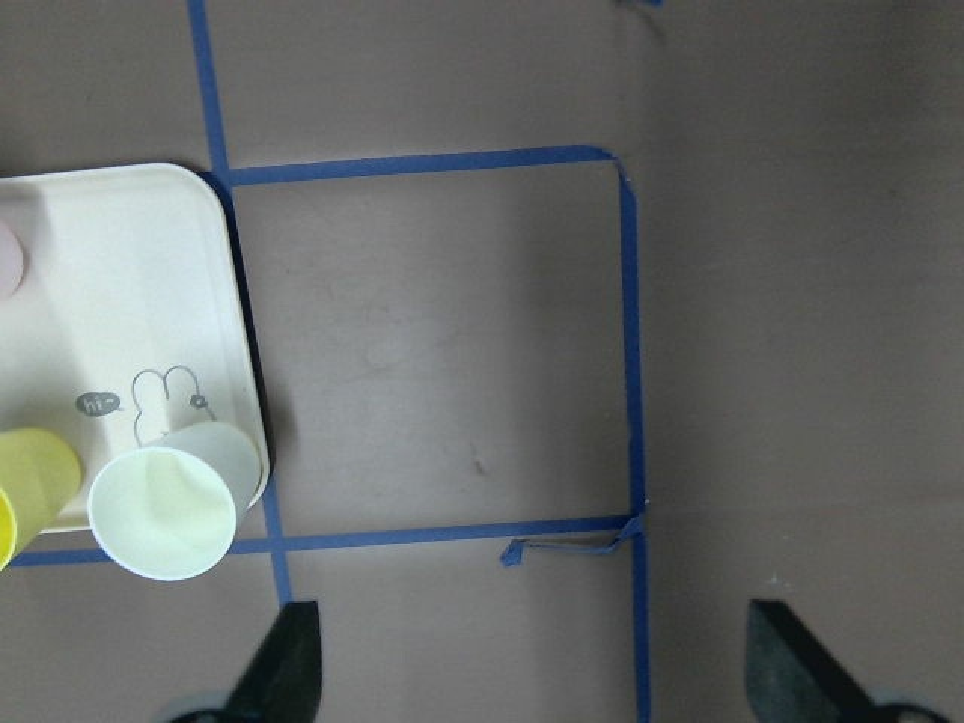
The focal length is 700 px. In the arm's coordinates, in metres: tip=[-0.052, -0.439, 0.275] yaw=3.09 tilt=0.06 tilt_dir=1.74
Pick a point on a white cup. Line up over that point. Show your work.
White cup: pixel (169, 503)
Spot straight below the gripper: (503, 380)
Gap right in the image ≈ -0.209 m
Gap up in the image ≈ -0.069 m
Image right, in the arm's axes = (cos(yaw), sin(yaw)) = (cos(3.09), sin(3.09)) = (-0.999, 0.052)
Image up, in the arm's axes = (-sin(yaw), cos(yaw)) = (-0.052, -0.999)
Move = gap right * image right + gap up * image up = -0.209 * (-0.999, 0.052) + (-0.069) * (-0.052, -0.999) = (0.212, 0.058) m
Target = tip + move = (-0.052, -0.439) + (0.212, 0.058) = (0.160, -0.381) m
Distance to move = sqrt(0.212^2 + 0.058^2) = 0.220 m
Lined up already (within 0.02 m)? 0.220 >= 0.02, so no
